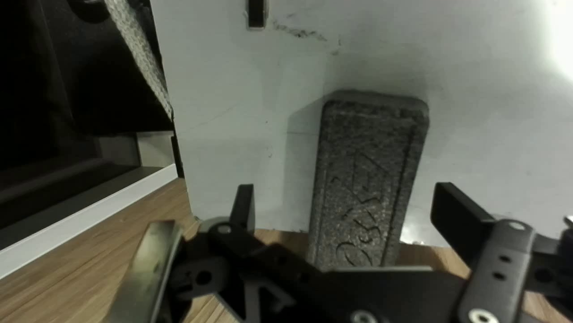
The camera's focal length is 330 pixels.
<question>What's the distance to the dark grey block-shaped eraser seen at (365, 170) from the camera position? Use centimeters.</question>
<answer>About 16.8 centimeters.</answer>
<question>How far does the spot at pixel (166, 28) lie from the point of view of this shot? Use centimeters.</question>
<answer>21.0 centimeters, roughly.</answer>
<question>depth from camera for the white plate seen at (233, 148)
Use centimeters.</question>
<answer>It's about 22.1 centimeters away.</answer>
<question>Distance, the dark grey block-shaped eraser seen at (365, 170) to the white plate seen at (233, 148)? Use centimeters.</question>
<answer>Looks like 9.4 centimeters.</answer>
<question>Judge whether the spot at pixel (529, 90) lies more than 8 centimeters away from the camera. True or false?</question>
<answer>true</answer>
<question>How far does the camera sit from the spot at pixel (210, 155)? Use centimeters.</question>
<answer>It's 22.9 centimeters away.</answer>
